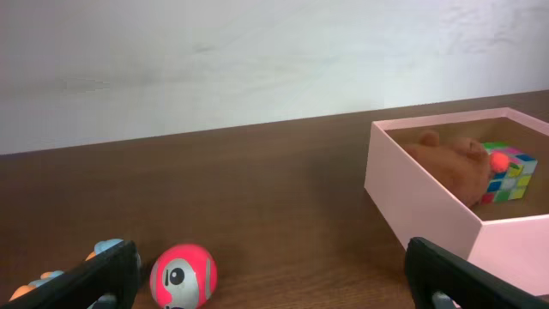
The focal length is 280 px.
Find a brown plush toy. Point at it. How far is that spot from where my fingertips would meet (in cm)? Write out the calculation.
Where the fingertips would meet: at (273, 253), depth ≈ 9.5 cm
Brown plush toy: at (456, 161), depth ≈ 29.5 cm
Ahead = object depth - fingertip depth = 29.5 - 9.5 = 20.0 cm
Right of the fingertips ≈ 19.4 cm
Down from the fingertips ≈ -2.7 cm
Distance = sqrt(ahead^2 + right^2 + down^2) = sqrt(20.0^2 + 19.4^2 + (-2.7)^2) = 28.0 cm
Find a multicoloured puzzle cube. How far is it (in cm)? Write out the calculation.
Pixel: (509, 183)
Edges: (508, 199), (511, 147)
Size in the image = sqrt((511 - 508)^2 + (199 - 147)^2) = 52 px
True size ≈ 6.5 cm
Distance from the camera = focal length * true size / size in the image = 280 * 6.5 / 52 = 35.0 cm
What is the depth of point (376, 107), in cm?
66.0
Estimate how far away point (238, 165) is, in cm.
48.1
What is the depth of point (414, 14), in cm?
57.5
